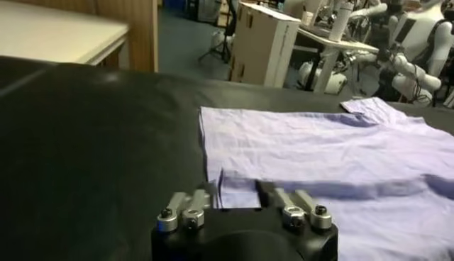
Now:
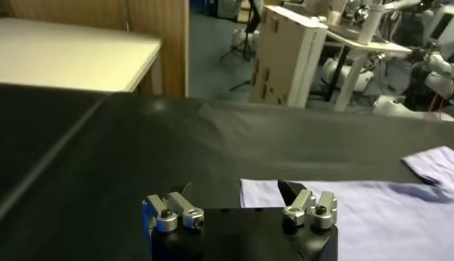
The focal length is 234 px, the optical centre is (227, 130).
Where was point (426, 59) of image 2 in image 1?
[392, 59]
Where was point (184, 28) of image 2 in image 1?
[153, 11]
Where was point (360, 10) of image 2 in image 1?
[332, 16]
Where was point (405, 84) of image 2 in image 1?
[375, 88]
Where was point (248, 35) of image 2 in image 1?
[227, 37]
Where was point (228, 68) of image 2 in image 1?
[206, 68]
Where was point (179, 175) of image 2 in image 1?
[122, 140]
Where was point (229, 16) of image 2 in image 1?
[209, 20]
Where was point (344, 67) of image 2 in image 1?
[318, 70]
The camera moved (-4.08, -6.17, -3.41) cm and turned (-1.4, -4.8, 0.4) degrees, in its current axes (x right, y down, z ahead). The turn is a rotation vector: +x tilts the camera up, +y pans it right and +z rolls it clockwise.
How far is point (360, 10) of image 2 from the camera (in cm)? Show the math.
Match in image 1: (332, 16)
Lens distortion: small
Corrected for the turn = (332, 16) rotated by (1.4, 4.8, -0.4) degrees = (357, 3)
Disparity in y = 3 - 10 = -7 px, too small to triangulate
Depth: about 240.7 cm
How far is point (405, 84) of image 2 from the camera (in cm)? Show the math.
Match in image 1: (375, 88)
Lens distortion: small
Corrected for the turn = (375, 88) rotated by (1.4, 4.8, -0.4) degrees = (405, 78)
Disparity in y = 78 - 84 = -6 px, too small to triangulate
Depth: about 324.7 cm
